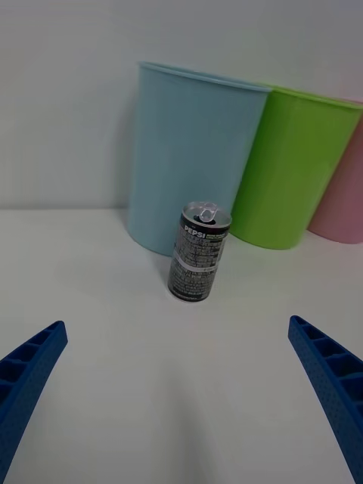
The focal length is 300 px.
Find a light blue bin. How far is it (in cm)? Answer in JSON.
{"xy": [189, 151], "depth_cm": 33.6}
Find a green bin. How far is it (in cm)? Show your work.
Position in the image: (295, 178)
Edge pixels: (269, 248), (317, 97)
Size in pixels = √((317 - 269)² + (248 - 97)²) = 158 px
True size ≈ 22.2 cm
Depth = focal length × true size / size in pixels = 300 × 22.2 / 158 = 42.2 cm
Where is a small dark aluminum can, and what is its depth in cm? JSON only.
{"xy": [198, 252], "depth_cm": 30.3}
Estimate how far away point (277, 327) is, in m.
0.323
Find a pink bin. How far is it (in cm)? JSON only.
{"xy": [340, 197], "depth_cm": 50.6}
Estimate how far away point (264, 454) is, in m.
0.208
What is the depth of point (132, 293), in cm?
33.5
